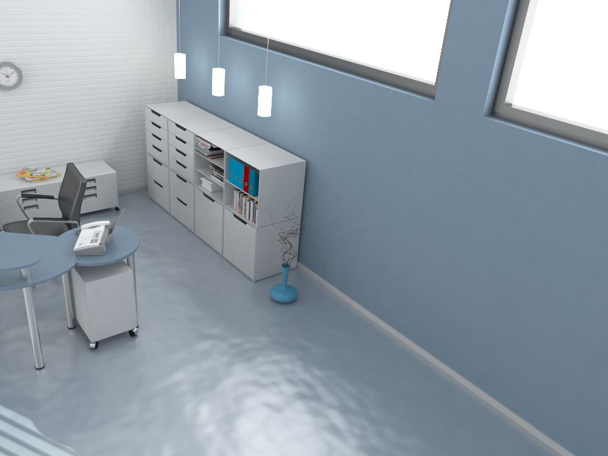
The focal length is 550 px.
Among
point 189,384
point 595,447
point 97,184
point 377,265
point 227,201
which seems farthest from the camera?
point 97,184

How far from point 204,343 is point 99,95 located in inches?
132

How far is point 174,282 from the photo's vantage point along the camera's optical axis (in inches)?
204

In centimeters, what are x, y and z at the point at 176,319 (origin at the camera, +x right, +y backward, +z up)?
(-108, -467, -77)

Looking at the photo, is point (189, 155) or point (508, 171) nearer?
point (508, 171)

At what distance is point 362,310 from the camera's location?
497 centimetres

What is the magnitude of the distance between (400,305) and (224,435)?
1797mm

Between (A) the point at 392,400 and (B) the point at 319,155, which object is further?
(B) the point at 319,155

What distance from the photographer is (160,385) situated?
13.0ft

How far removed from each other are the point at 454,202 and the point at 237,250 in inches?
90.3

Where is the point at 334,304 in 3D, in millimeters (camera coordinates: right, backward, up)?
(283, -5065, -702)

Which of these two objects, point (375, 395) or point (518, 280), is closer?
point (518, 280)

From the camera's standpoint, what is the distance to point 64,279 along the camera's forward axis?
423cm

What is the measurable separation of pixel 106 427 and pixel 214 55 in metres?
3.95

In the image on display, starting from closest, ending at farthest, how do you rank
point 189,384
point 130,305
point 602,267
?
point 602,267 → point 189,384 → point 130,305

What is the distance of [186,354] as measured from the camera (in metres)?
4.29

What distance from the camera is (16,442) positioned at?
343 cm

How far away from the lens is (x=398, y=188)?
170 inches

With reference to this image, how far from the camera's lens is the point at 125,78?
20.7ft

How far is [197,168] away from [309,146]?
1.33 m

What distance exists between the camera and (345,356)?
4.43 meters

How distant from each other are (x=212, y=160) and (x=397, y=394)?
2.81 m

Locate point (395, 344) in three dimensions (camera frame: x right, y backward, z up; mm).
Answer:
(761, -4610, -977)
